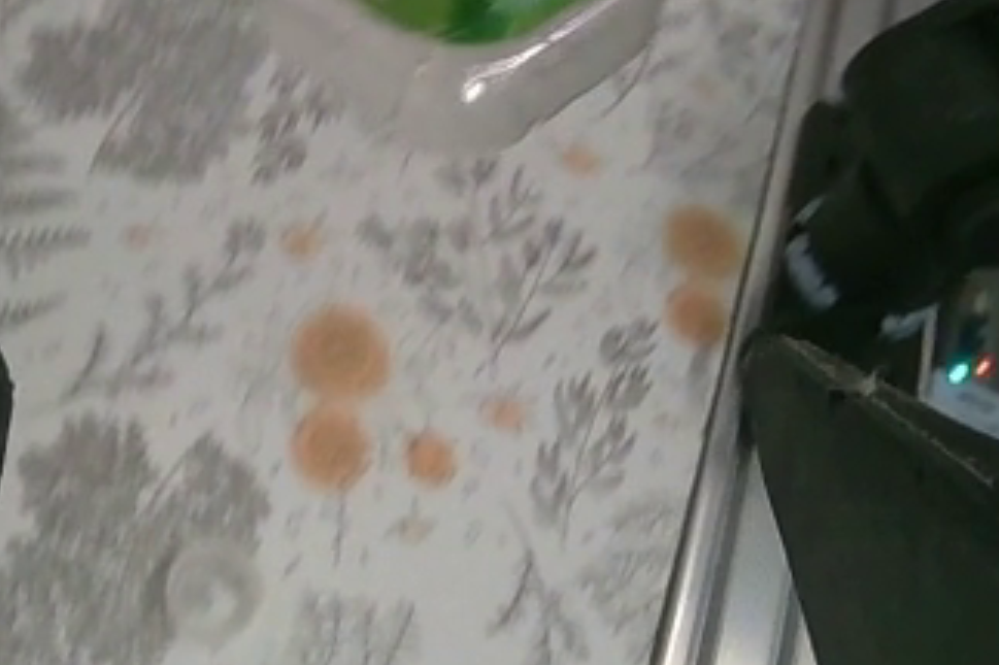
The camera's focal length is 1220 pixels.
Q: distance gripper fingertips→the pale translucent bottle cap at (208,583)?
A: The pale translucent bottle cap at (208,583) is 0.296 m away.
